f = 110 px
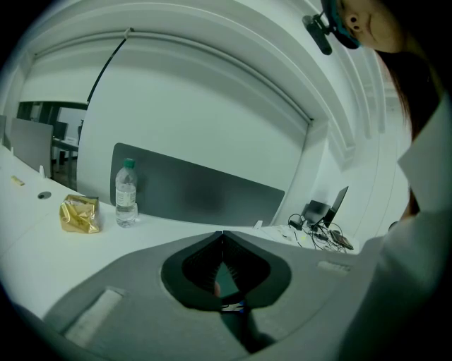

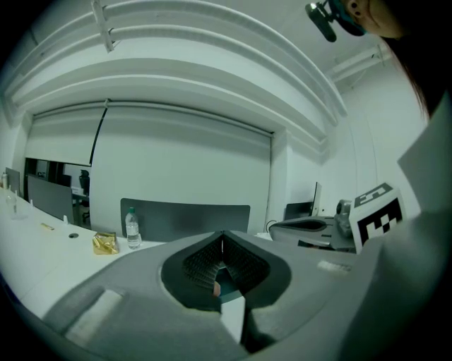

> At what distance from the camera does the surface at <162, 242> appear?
The depth is 52.8 centimetres.
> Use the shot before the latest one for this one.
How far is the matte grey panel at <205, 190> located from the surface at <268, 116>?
~73.4 centimetres
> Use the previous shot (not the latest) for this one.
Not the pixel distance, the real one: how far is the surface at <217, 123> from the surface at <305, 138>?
I get 94.4 centimetres.
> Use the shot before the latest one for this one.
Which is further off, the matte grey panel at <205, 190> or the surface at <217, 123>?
The surface at <217, 123> is deeper.
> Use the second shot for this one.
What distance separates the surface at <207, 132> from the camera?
Approximately 91.6 centimetres.
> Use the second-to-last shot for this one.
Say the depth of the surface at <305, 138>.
About 91.4 centimetres.
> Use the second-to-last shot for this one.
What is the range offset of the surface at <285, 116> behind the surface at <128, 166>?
Looks like 52.5 centimetres.
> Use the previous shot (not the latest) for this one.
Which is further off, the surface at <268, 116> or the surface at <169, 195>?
The more distant is the surface at <268, 116>.
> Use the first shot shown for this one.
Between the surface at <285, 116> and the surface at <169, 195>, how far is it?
Looks like 102.9 centimetres.
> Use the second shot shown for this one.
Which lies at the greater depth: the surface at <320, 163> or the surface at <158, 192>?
The surface at <320, 163>, I'd say.
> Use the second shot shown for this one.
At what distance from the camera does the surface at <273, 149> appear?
Looks like 115.6 centimetres.
